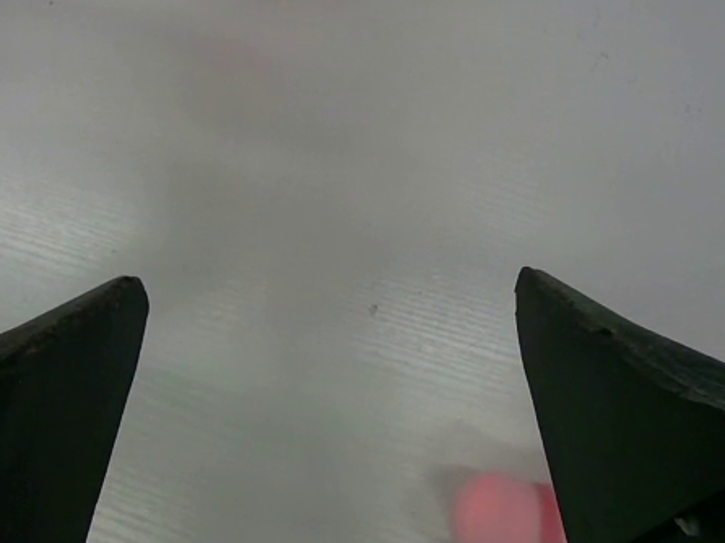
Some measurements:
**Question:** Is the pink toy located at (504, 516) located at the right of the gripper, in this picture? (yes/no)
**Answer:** Yes

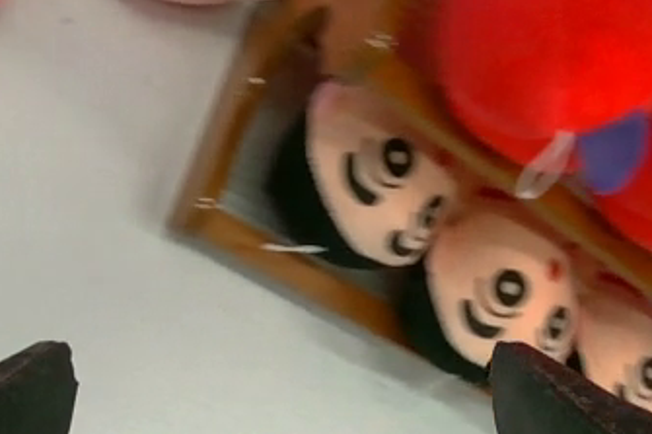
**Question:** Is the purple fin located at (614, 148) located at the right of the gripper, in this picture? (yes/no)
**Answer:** Yes

